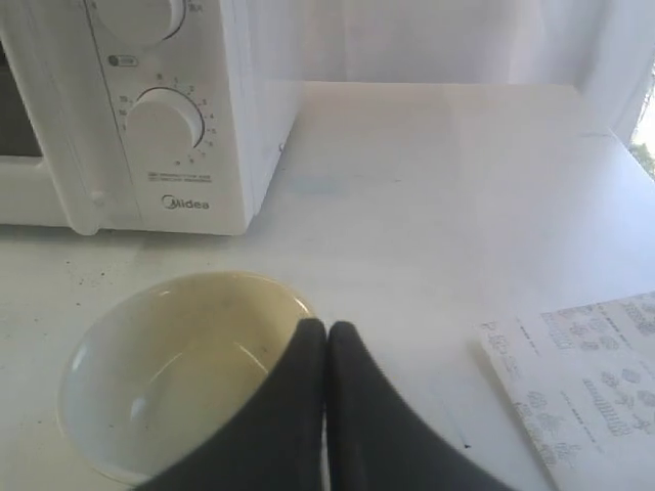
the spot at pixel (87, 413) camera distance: 255 millimetres.
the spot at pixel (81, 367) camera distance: 260 millimetres.
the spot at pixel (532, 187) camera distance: 494 millimetres.
